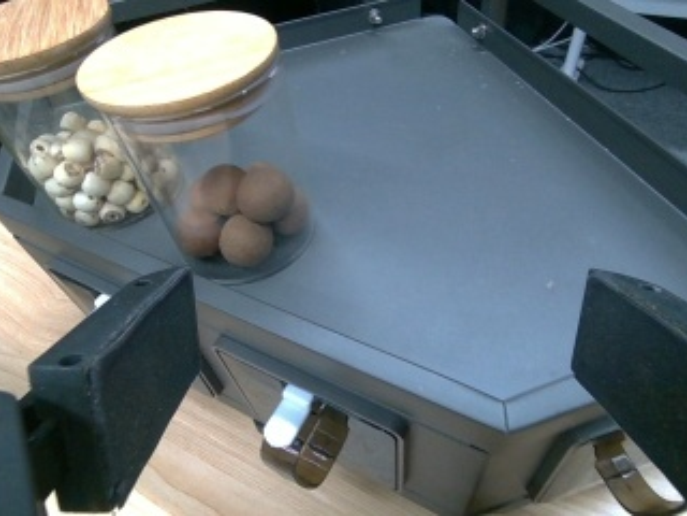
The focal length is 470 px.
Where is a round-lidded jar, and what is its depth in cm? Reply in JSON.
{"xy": [183, 82], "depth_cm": 14.1}
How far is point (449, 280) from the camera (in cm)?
18.8
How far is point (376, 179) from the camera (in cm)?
23.3
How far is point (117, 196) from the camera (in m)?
0.219
